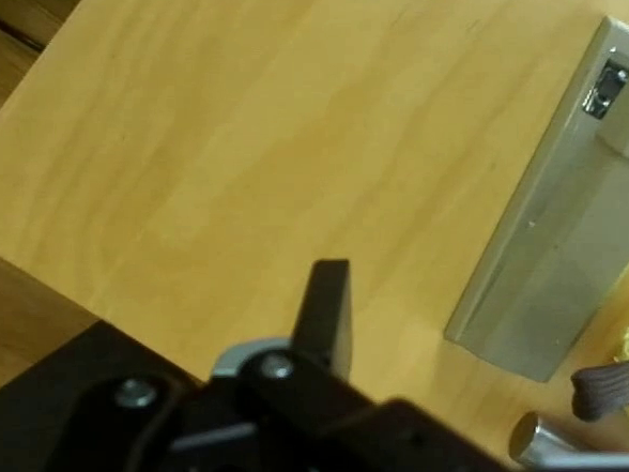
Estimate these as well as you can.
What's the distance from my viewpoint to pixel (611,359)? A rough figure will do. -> 33 centimetres
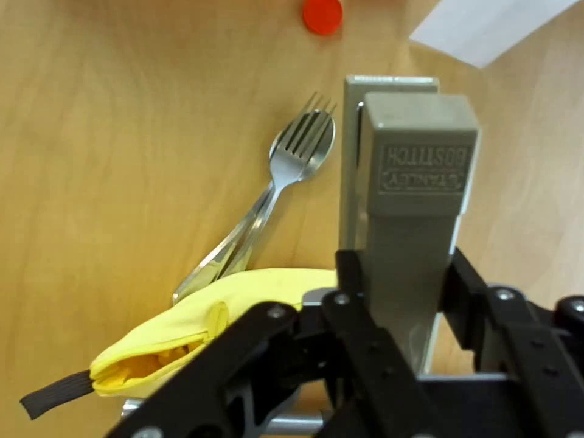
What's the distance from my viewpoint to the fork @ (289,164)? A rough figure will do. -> 35 centimetres
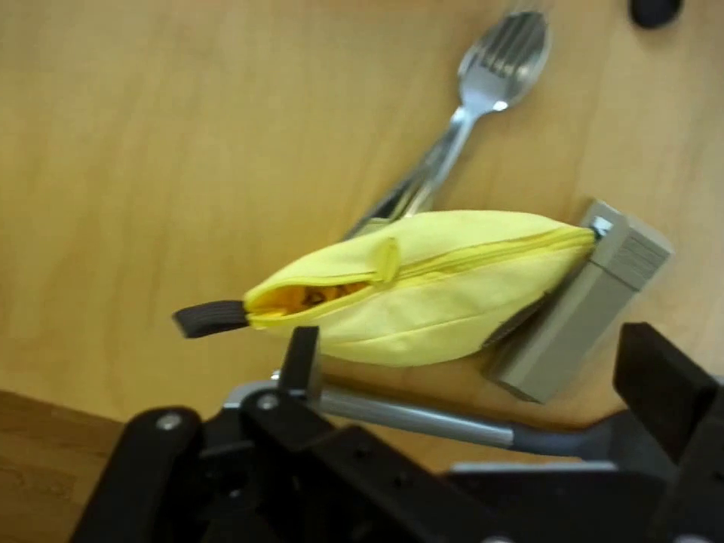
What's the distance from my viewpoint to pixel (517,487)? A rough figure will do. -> 9 centimetres
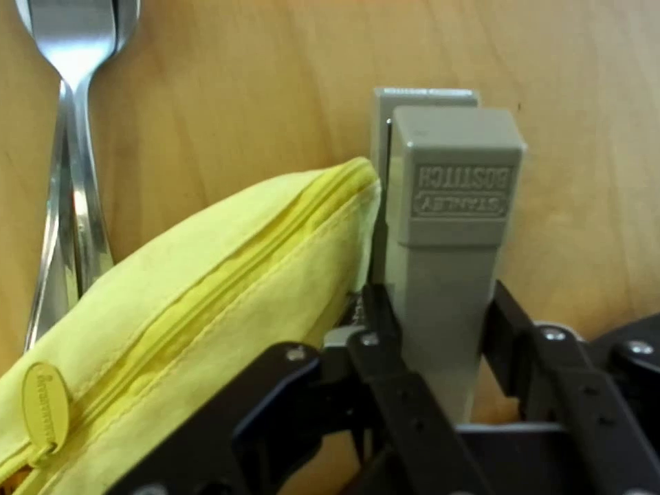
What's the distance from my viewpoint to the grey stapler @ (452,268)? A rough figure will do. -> 14 centimetres
